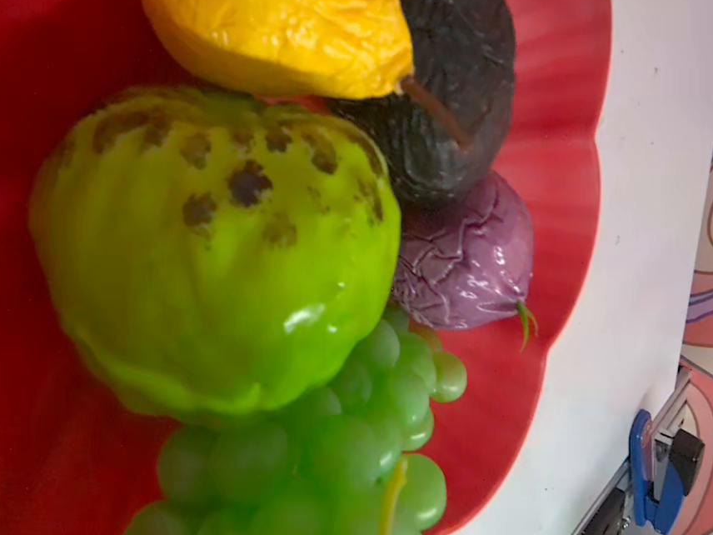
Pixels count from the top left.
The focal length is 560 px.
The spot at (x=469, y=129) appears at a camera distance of 15 centimetres.
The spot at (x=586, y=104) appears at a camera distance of 22 centimetres.
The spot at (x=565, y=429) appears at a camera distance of 42 centimetres.
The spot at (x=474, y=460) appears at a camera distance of 23 centimetres.
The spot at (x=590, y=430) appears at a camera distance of 46 centimetres.
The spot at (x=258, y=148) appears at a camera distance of 10 centimetres.
